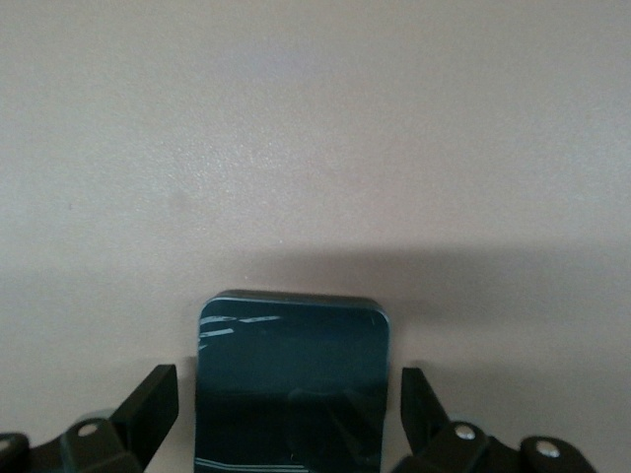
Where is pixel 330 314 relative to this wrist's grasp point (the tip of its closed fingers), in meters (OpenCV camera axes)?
(0.016, -0.031, -0.021)

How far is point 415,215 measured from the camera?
15.5 centimetres

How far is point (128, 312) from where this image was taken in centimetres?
16.1

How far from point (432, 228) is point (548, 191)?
0.05 meters

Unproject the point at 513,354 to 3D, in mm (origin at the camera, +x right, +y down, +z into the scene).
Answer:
(80, 47, 155)

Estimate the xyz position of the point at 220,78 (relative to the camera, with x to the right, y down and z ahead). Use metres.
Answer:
(-0.041, -0.066, 0.158)

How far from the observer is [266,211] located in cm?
15.8

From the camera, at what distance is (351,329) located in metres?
0.14

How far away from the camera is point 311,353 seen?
14.5 cm

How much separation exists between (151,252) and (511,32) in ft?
0.57

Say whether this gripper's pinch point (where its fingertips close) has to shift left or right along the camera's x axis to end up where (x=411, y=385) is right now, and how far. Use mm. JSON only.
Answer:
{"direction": "right", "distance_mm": 43}

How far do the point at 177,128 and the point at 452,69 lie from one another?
0.378 feet

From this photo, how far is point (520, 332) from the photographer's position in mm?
154

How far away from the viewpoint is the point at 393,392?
157mm

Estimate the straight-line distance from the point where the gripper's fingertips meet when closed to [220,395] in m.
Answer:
0.03

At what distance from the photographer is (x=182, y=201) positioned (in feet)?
0.52

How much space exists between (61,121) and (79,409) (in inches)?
4.86

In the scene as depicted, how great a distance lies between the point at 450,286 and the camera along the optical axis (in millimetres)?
155

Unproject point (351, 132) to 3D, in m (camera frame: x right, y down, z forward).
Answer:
(0.014, -0.043, 0.156)

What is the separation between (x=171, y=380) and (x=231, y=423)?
0.092 ft

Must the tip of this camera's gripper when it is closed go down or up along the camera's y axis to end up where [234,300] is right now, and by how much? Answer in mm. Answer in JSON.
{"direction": "up", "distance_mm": 36}

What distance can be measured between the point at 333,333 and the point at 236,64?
0.380 ft
